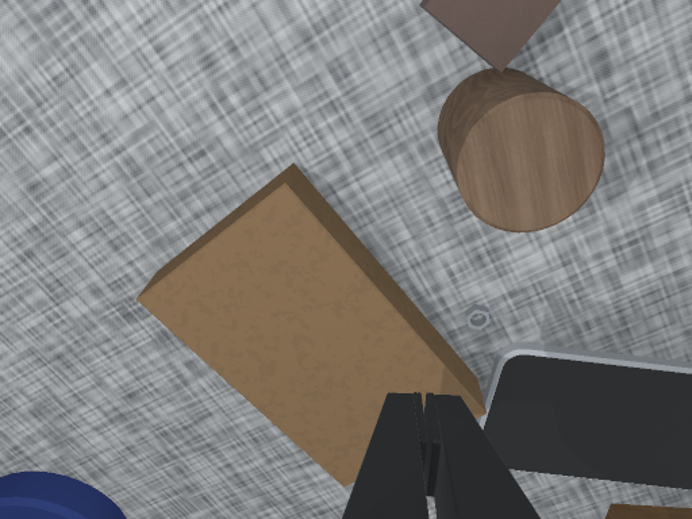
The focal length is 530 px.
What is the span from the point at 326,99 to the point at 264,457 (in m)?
0.192

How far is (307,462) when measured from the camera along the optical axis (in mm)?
285

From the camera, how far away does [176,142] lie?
207 mm

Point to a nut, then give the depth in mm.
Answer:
[479, 322], 237 mm

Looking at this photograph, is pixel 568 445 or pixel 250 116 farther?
pixel 568 445

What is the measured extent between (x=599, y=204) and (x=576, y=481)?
160 millimetres

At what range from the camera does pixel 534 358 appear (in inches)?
9.36

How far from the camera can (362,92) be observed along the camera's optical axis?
196 millimetres

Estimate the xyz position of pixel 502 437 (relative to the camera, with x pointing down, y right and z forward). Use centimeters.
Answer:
(8.8, 7.7, 26.0)

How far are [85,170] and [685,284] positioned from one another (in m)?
0.256

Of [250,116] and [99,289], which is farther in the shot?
[99,289]

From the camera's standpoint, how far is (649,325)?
23.7 cm

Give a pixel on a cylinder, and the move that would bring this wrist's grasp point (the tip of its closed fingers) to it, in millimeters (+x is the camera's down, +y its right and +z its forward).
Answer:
[519,150], offset (-68, 32, 28)

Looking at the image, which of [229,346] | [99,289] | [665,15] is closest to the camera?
[665,15]

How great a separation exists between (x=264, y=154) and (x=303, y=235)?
0.039 meters

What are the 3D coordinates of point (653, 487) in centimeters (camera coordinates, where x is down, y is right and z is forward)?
(12.2, 16.5, 28.3)

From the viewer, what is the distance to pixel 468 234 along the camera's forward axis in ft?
0.723

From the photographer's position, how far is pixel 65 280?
0.782 feet

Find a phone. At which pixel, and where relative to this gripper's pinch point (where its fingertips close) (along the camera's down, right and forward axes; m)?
[591, 415], offset (0.037, 0.100, 0.130)

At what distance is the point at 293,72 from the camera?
0.635 feet

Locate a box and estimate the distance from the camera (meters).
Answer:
[304, 322], 0.213 meters
